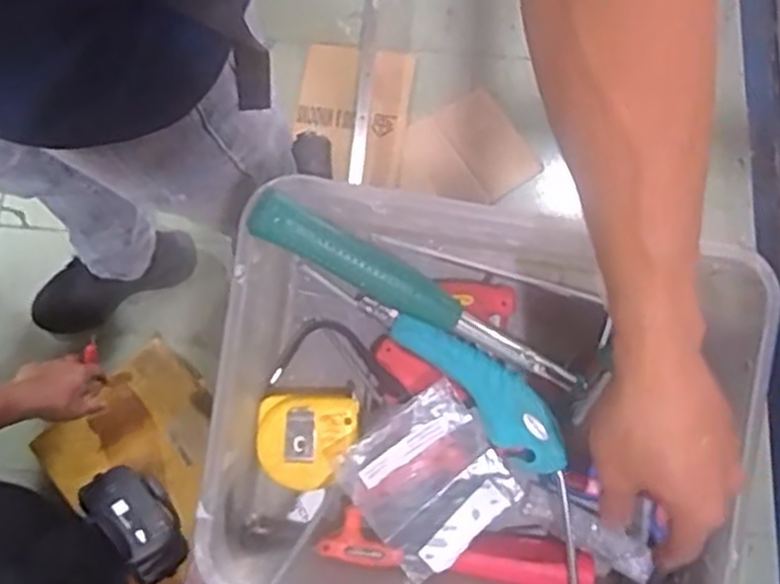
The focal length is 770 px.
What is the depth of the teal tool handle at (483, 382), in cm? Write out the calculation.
Edges: (406, 315), (557, 472)
Physical size ≈ 15.0 cm
Size in pixels = √((557 − 406)² + (472 − 315)²) = 218 px
Depth = focal length × physical size ÷ size in pixels = 770 × 15.0 ÷ 218 = 53.0 cm
